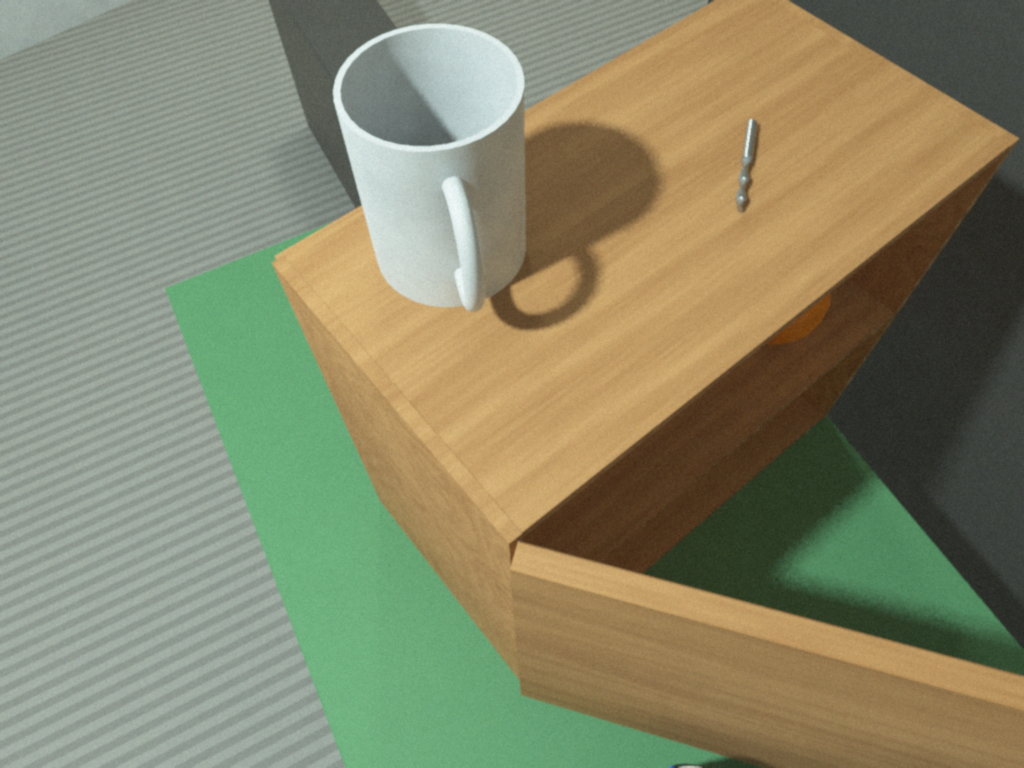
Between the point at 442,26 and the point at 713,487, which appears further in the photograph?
the point at 713,487

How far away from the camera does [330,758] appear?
1.316 metres

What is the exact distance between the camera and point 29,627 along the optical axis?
4.723 feet

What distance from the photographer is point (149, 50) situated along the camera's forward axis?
7.489 ft

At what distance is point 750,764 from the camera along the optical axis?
63.3 cm

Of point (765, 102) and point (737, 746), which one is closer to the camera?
point (765, 102)

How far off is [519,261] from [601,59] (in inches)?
78.59

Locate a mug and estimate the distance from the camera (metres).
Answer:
(417, 183), 0.344 metres

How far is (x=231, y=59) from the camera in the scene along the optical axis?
2253 mm

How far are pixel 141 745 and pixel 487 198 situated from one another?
1355 millimetres

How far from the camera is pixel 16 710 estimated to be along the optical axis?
1367mm

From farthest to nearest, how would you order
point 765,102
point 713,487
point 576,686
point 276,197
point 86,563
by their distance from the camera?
1. point 276,197
2. point 86,563
3. point 713,487
4. point 576,686
5. point 765,102

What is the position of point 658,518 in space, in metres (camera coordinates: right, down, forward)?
(0.139, 0.127, 0.733)

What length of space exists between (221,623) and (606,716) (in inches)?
40.47

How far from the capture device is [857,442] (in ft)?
3.549

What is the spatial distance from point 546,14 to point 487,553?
225.5cm

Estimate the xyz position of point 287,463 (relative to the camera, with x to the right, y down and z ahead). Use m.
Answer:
(-0.226, 0.080, 0.779)

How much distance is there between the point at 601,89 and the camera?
1.675 ft
